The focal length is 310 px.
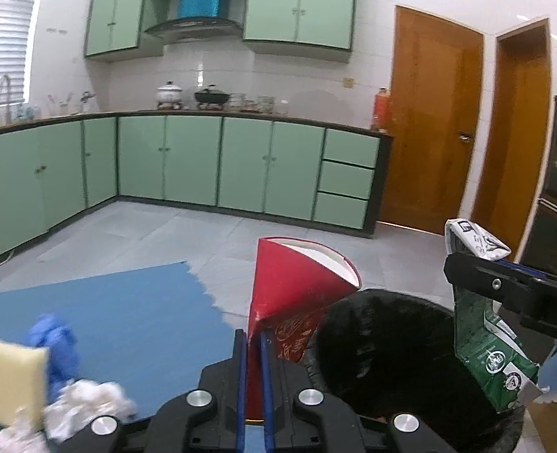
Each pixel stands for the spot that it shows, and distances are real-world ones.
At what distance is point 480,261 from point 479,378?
0.225 ft

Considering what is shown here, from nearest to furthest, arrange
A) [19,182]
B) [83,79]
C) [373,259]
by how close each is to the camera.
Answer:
[19,182]
[373,259]
[83,79]

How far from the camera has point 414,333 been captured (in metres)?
0.473

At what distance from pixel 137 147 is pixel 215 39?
1.194m

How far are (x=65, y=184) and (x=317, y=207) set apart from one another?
1787 millimetres

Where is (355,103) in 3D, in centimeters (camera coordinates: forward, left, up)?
(238.2, -65.1, 103.6)

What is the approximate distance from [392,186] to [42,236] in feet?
9.056

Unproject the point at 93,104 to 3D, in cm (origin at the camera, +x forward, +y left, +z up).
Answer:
(237.6, 171.5, 121.7)

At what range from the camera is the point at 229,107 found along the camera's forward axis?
214.1 cm

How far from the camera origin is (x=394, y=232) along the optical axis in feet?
7.999

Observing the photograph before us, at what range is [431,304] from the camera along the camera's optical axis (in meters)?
0.469

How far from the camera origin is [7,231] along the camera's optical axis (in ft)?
4.086

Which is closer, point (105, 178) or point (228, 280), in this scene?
point (228, 280)

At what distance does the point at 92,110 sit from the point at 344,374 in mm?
3005

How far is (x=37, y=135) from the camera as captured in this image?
4.504 ft

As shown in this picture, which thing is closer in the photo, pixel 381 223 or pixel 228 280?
pixel 228 280

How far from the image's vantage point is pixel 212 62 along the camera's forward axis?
2404 mm

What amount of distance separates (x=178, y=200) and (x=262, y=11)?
1611 millimetres

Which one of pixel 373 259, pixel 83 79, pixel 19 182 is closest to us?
pixel 19 182

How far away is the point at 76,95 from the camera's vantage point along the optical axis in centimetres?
212.6

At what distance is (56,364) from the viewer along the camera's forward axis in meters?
0.220

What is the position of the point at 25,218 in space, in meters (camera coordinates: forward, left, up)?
(1.383, 1.502, 0.094)
